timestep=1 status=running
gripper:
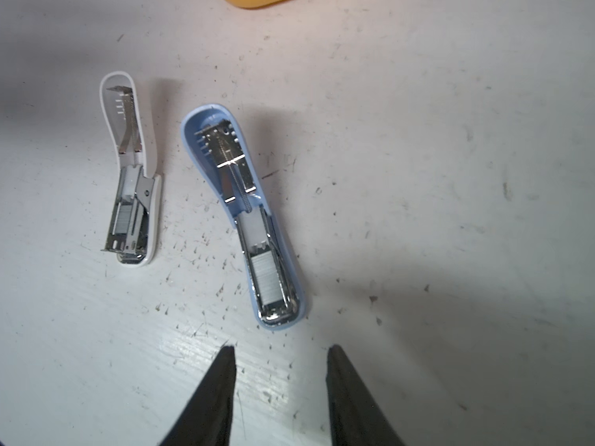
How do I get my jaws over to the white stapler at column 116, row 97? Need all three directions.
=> Left 100mm / up 70mm / forward 116mm.
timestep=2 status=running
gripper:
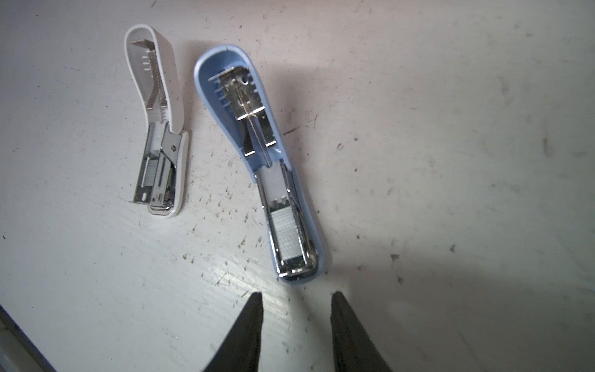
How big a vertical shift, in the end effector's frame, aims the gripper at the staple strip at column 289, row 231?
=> Up 19mm.
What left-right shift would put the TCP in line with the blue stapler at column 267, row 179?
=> Left 14mm.
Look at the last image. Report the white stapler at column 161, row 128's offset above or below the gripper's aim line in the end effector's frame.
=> Up 55mm.
